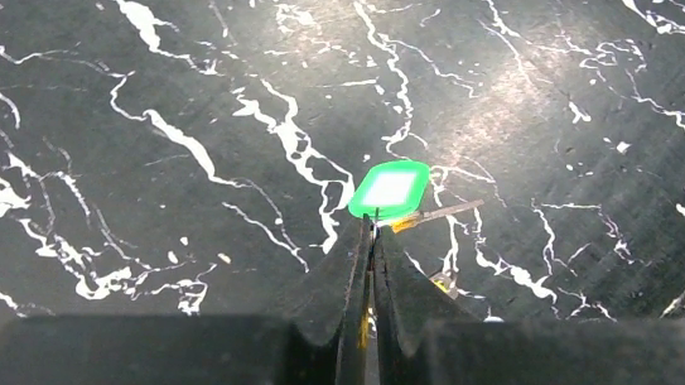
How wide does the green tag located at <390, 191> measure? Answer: ~2.1 cm
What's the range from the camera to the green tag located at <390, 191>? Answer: ~15.1 cm
